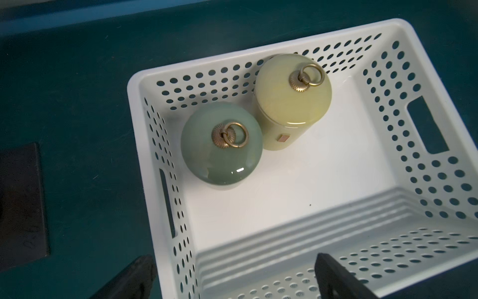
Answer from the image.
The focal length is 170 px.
Question: Which side of the yellow canister at (292, 89) is its far side from the gripper, right or left, as the camera sees it? Return JSON.
Answer: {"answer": "right"}

Question: With 12 o'clock as straight ahead, which is closer to the direction of the basket at (367, 194) for a viewer at the camera looking where it looks: 3 o'clock or 9 o'clock? Return JSON.
Answer: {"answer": "3 o'clock"}

